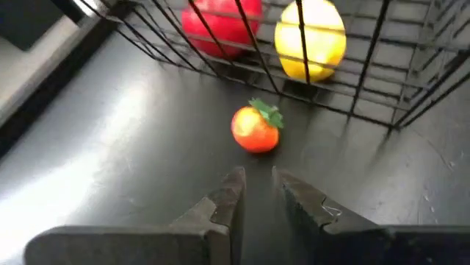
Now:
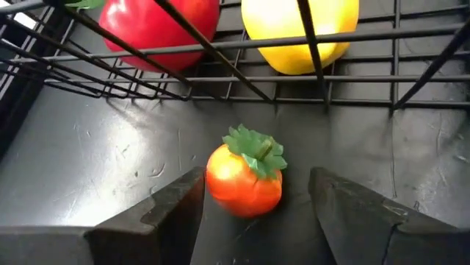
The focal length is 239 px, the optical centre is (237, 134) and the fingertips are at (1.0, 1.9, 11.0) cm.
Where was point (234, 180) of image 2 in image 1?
[252, 125]
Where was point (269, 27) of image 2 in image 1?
[290, 47]
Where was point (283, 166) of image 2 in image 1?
[280, 126]
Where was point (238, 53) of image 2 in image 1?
[266, 57]
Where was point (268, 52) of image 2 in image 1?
[284, 61]
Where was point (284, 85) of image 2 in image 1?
[289, 84]
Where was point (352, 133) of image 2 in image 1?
[322, 128]
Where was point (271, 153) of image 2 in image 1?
[275, 116]
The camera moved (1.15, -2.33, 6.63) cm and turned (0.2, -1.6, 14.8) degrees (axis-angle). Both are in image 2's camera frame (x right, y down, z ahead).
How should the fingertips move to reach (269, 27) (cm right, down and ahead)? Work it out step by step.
Match in image 1: (290, 47)
Lens distortion: small, but the parallax is too slight for a reliable depth
Depth by eye: about 9.4 cm
Right of the camera = (x - centre x) * depth / focal length = (269 - 237) * 9.4 / 239 = 1.3 cm
Down from the camera = (y - centre y) * depth / focal length = (27 - 134) * 9.4 / 239 = -4.2 cm
From the fingertips = (right, down, depth) - fingertips = (1.3, -4.2, 9.4) - (1.0, 1.9, 11.0) = (0.3, -6.1, -1.6) cm
Would closing now pinch that exact spot? no
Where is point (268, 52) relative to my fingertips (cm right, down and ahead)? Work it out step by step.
Match in image 1: (284, 61)
Lens distortion: small
With the camera's turn undone = (284, 61) rotated by (-0.2, 1.6, -14.8) degrees = (271, 51)
Shift in x = 271 - 268 = 3 px, too small to triangulate
Depth by eye: about 10.5 cm
Right of the camera = (x - centre x) * depth / focal length = (268 - 237) * 10.5 / 239 = 1.4 cm
Down from the camera = (y - centre y) * depth / focal length = (52 - 134) * 10.5 / 239 = -3.6 cm
From the fingertips = (right, down, depth) - fingertips = (1.4, -3.6, 10.5) - (1.0, 1.9, 11.0) = (0.4, -5.5, -0.5) cm
Would closing now pinch that exact spot? no
